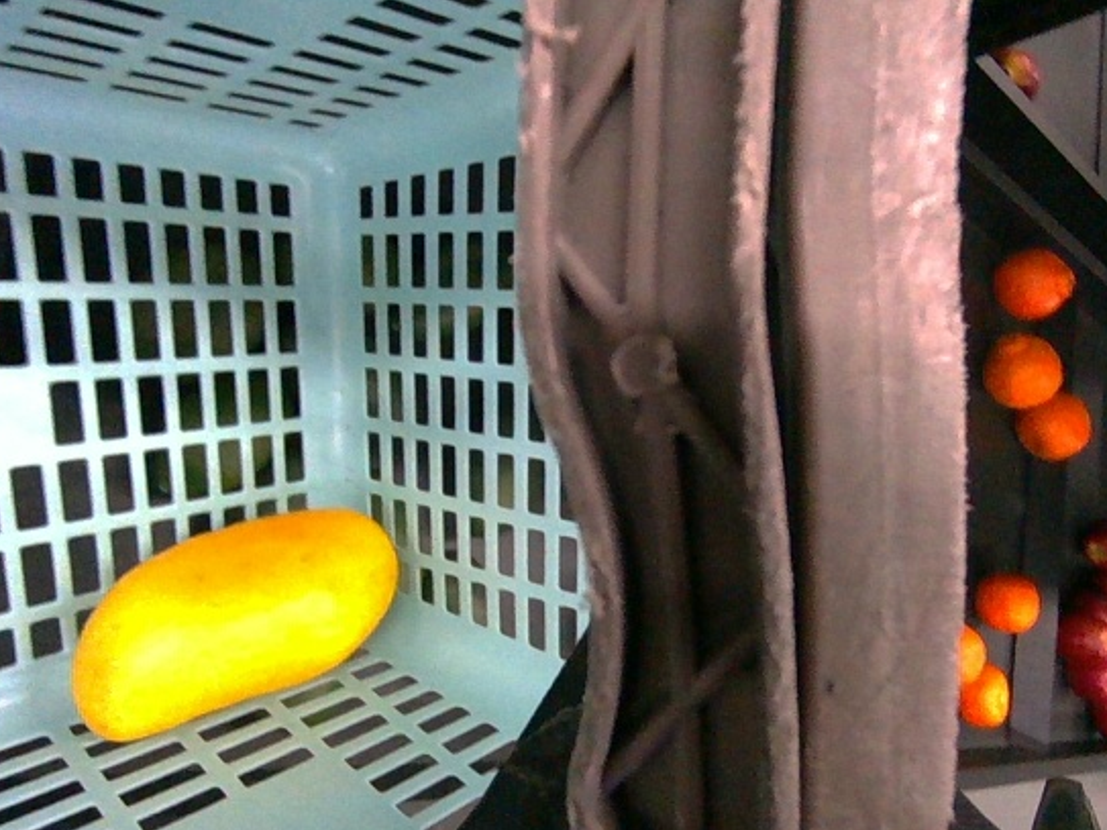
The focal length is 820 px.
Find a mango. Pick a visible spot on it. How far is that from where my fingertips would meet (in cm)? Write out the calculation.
Where the fingertips would meet: pixel (696, 637), depth ≈ 10.2 cm
Mango: pixel (255, 606), depth ≈ 27.4 cm
Forward = object depth - fingertip depth = 27.4 - 10.2 = 17.2 cm
Right of the fingertips ≈ -13.4 cm
Down from the fingertips ≈ 2.6 cm
Distance = √(forward² + right² + down²) = √(17.2² + (-13.4)² + 2.6²) = 22.0 cm
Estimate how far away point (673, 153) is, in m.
0.071
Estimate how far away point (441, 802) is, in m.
0.253
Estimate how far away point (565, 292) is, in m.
0.075
